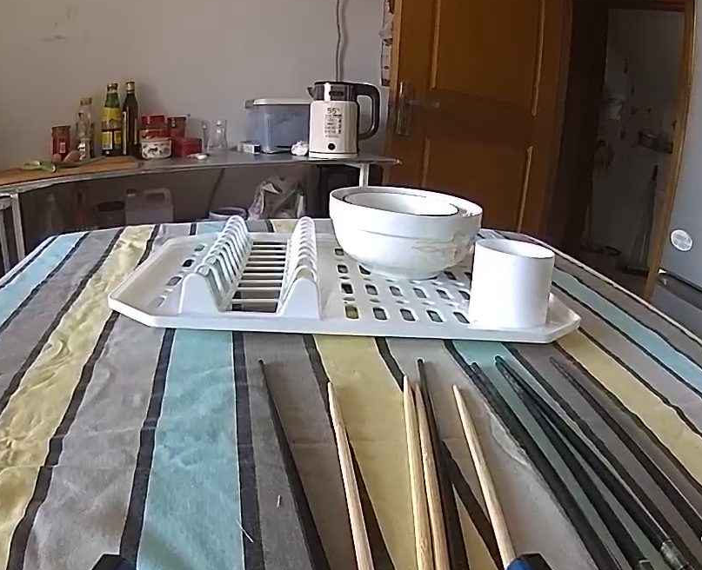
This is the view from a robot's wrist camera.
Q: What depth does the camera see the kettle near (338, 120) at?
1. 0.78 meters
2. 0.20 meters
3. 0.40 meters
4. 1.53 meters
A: 4
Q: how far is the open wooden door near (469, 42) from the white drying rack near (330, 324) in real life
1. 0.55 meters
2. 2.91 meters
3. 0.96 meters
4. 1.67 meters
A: 4
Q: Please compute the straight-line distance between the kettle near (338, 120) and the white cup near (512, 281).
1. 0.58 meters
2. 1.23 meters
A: 2
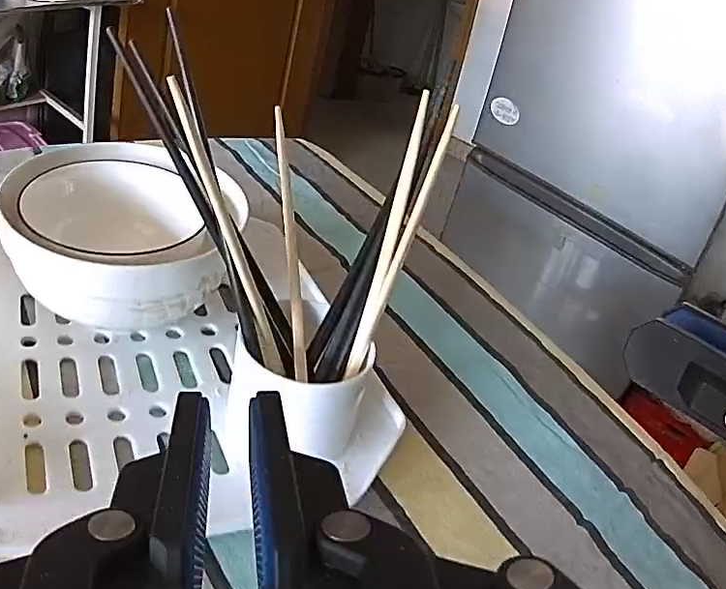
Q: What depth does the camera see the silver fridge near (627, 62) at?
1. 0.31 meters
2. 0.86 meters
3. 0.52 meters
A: 2
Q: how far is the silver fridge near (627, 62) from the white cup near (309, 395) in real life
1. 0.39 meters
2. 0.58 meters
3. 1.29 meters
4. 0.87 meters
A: 4
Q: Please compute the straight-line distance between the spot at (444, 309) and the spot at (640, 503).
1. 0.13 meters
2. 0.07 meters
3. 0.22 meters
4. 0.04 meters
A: 3
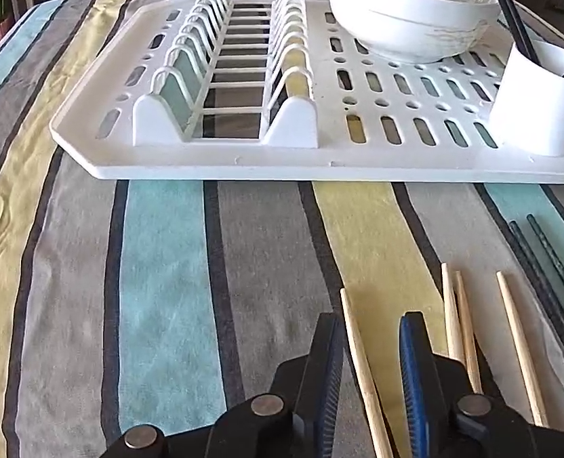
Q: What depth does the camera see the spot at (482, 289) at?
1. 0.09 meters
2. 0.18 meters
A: 2
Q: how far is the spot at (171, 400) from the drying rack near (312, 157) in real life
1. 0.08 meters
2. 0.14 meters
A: 2
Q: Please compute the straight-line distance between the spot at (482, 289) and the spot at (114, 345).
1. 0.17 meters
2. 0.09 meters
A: 1
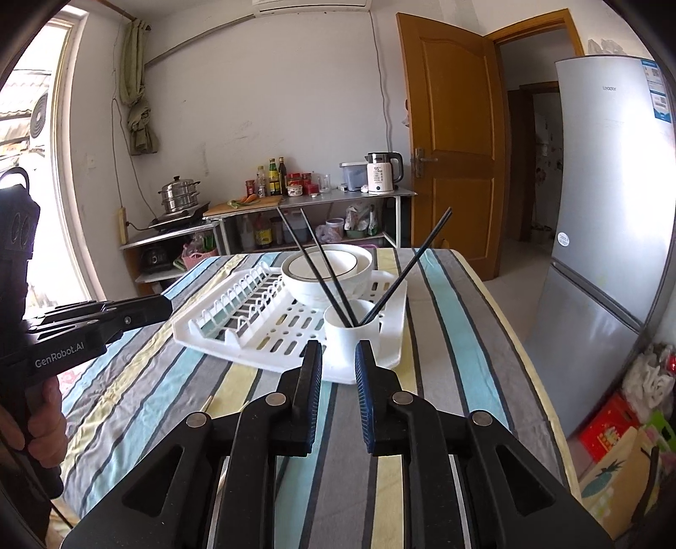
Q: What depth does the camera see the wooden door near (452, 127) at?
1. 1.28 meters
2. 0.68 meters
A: 1
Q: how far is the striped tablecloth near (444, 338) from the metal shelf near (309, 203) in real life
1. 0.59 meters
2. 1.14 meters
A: 2
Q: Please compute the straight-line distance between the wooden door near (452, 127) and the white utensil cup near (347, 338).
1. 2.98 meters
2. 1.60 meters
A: 2
